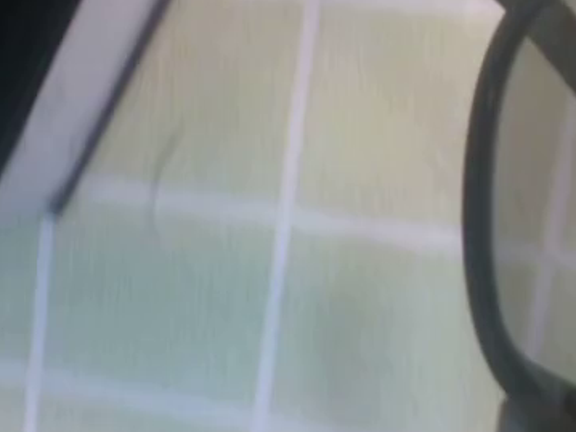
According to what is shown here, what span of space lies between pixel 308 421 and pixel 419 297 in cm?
3.5

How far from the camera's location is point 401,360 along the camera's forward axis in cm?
19.6

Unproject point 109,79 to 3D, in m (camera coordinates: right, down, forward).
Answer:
(-0.036, -0.028, 0.200)

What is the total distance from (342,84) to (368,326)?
0.049 metres

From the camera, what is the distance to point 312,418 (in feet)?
0.655

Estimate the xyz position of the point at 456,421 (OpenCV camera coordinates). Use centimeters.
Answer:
(3.4, 4.1, 19.4)

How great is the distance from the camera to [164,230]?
0.205 metres

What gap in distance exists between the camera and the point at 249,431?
7.97 inches

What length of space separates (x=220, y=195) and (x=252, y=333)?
30 millimetres

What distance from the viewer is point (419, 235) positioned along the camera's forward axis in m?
0.194

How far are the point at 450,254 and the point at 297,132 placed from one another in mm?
39

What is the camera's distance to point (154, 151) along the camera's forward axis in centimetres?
20.4

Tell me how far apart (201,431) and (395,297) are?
0.051 meters

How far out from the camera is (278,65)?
0.199 m

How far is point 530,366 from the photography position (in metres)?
0.191

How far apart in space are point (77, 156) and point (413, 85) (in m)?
0.071

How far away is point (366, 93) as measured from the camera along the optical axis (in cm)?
19.6

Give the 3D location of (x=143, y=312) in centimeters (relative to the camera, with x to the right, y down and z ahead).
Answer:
(-3.1, 2.1, 20.6)
